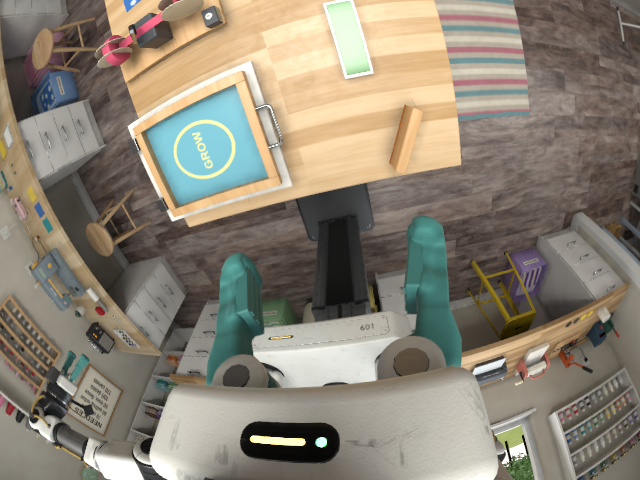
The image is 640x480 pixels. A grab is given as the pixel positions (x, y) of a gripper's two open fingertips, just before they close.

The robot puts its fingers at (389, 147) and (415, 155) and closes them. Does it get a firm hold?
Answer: Yes

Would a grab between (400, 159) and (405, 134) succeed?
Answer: No

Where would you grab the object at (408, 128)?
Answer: [[389, 140], [421, 137]]

